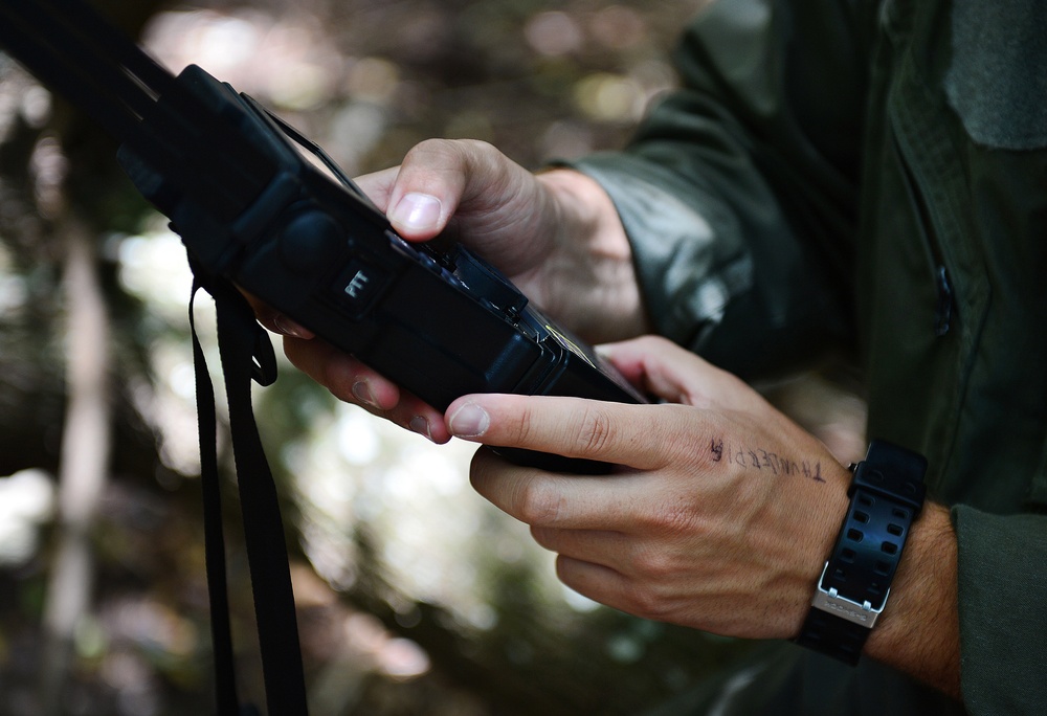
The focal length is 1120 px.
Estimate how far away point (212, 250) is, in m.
0.357
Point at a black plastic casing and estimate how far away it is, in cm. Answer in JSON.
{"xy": [368, 275], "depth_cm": 37.2}
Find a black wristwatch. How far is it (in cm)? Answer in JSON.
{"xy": [866, 552], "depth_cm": 44.3}
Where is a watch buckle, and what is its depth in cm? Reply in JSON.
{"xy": [845, 604], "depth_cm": 44.6}
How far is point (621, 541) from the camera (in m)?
0.437
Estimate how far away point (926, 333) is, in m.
0.521
